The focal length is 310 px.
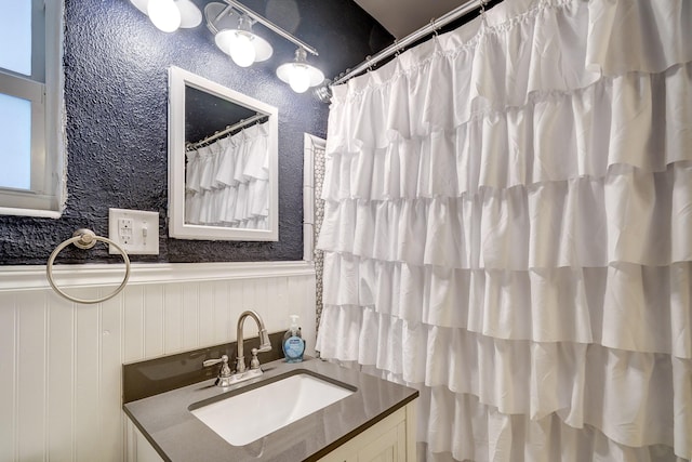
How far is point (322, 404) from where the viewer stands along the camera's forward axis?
1.06 m

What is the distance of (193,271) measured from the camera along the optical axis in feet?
3.48

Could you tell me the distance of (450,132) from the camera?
115 centimetres

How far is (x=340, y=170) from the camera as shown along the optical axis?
147 centimetres

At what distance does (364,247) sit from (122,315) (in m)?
0.87

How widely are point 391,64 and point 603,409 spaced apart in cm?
138

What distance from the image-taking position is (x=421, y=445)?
4.16ft

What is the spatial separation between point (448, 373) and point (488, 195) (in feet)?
2.12

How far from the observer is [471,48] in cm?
109

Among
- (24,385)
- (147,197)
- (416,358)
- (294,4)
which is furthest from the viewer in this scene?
(294,4)

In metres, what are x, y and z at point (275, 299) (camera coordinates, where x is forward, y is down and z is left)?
(1.31, 0.29, 0.30)

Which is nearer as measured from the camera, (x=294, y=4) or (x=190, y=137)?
(x=190, y=137)

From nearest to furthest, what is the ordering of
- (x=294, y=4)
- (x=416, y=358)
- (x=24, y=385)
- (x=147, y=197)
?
(x=24, y=385)
(x=147, y=197)
(x=416, y=358)
(x=294, y=4)

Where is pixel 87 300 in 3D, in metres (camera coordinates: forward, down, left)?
(0.84, 0.18, 0.69)

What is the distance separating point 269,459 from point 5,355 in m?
0.67

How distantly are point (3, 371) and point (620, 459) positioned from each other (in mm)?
1547

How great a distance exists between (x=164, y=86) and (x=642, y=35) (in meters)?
1.37

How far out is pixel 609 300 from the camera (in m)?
0.82

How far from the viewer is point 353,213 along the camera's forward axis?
142cm

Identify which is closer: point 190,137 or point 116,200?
point 116,200

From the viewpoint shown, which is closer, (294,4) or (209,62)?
(209,62)

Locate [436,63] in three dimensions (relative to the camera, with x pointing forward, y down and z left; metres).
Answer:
(1.16, -0.62, -0.33)

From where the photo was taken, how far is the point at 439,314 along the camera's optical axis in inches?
43.4
